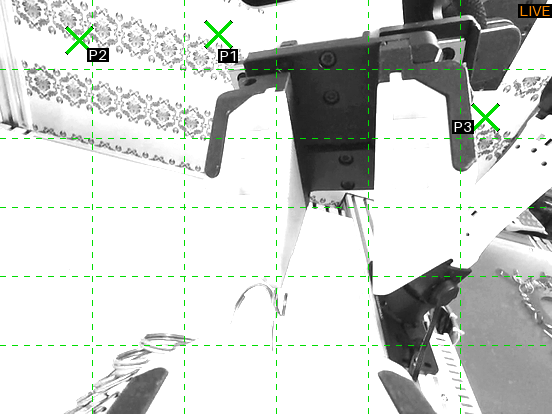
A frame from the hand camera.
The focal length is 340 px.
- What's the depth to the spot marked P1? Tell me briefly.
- Around 60.2 cm.
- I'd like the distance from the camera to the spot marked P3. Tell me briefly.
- Maybe 67.0 cm.
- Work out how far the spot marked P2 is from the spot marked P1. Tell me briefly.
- Around 26.1 cm, point to point.
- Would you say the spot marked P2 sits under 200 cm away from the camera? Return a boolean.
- true
